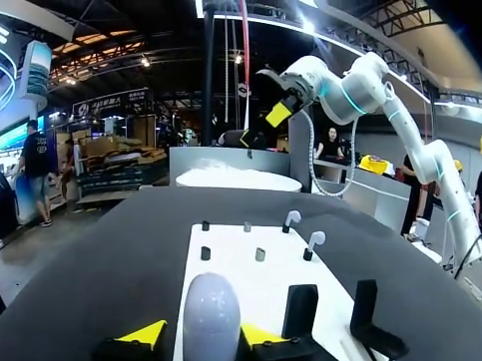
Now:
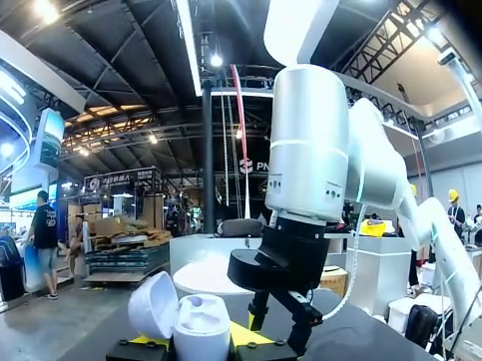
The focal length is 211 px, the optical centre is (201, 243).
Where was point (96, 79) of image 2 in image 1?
[83, 9]
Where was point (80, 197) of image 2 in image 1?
[68, 125]
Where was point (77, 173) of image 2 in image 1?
[64, 102]
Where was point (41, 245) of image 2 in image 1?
[32, 174]
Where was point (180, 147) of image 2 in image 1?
[175, 69]
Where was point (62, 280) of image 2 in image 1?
[55, 207]
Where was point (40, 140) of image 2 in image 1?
[26, 72]
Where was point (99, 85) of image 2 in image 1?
[86, 15]
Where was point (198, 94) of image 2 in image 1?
[199, 16]
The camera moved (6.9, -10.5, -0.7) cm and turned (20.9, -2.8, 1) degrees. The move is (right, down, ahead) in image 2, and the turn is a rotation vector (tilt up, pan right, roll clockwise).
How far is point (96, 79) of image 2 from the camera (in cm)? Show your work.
Same point in image 1: (83, 9)
Lens distortion: too large to triangulate
Depth ≈ 301.5 cm
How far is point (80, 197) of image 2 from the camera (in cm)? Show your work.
Same point in image 1: (68, 125)
Lens distortion: too large to triangulate
Depth ≈ 483.0 cm
